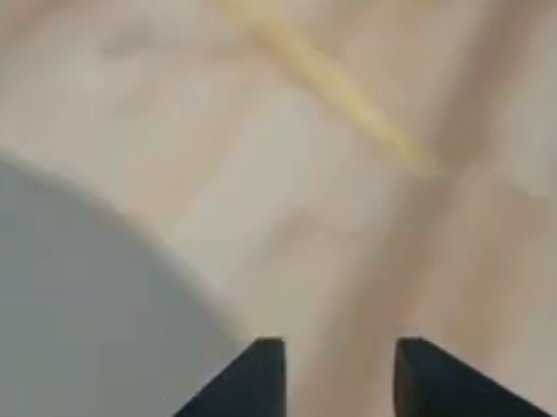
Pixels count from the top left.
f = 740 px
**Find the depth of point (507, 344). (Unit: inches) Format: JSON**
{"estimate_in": 15}

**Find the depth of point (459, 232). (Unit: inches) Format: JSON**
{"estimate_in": 16}

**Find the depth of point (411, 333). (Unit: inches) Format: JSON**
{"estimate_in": 15}

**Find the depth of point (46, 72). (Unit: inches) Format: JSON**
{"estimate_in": 15}

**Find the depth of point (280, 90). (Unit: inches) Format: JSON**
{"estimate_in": 17}

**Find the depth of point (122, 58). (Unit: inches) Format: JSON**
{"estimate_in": 16}

